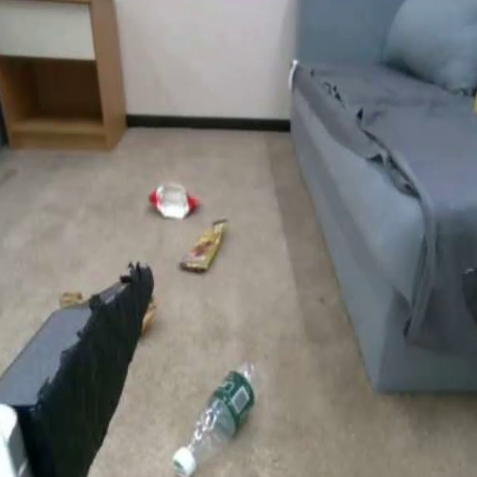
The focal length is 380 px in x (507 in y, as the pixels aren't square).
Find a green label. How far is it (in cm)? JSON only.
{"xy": [235, 391], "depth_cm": 63.2}
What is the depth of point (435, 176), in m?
0.61
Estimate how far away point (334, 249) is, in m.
0.97
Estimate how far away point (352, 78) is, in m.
1.24
